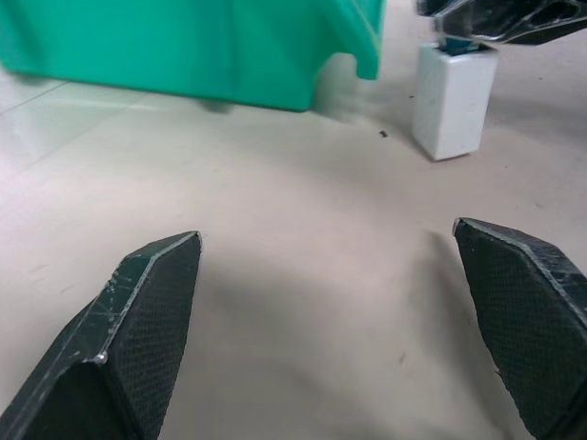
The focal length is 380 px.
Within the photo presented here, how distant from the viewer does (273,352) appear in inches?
3.45

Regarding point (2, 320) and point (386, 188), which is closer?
point (2, 320)

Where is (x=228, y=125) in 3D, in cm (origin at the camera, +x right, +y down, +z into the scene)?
(-2.7, -3.9, 15.4)

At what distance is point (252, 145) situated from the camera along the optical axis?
14.5 centimetres

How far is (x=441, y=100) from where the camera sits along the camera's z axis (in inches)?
4.84

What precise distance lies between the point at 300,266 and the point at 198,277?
0.092 feet

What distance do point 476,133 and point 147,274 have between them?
0.119 metres

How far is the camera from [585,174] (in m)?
0.131

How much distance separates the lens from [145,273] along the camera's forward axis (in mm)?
69

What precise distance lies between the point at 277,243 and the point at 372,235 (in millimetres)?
28

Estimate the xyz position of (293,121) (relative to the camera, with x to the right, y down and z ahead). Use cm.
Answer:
(0.0, -4.1, 15.6)

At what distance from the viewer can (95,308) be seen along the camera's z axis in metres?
0.065

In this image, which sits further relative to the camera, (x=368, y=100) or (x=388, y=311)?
(x=368, y=100)

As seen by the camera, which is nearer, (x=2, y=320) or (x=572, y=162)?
(x=2, y=320)

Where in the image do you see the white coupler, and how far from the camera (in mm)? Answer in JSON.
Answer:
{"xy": [454, 100], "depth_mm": 122}

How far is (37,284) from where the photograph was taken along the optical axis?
0.101 meters

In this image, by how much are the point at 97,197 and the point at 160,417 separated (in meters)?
0.082

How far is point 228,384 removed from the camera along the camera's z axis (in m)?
0.082
